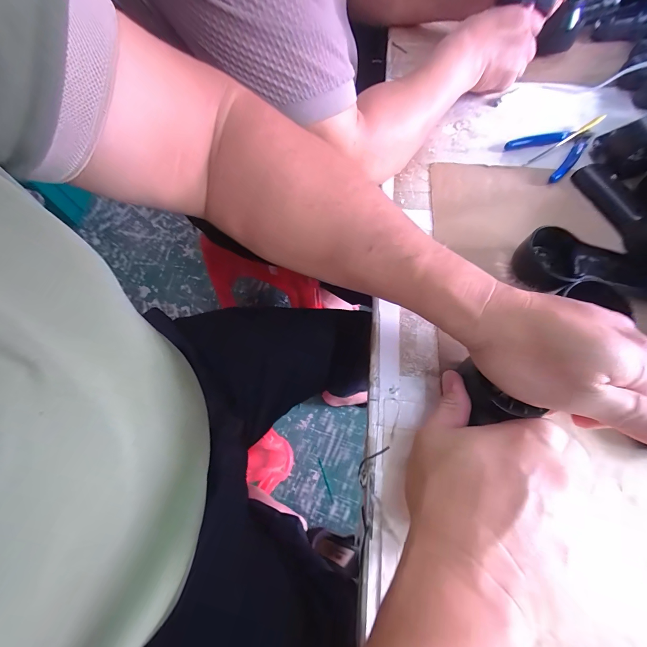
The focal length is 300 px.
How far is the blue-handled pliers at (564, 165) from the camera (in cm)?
39.3
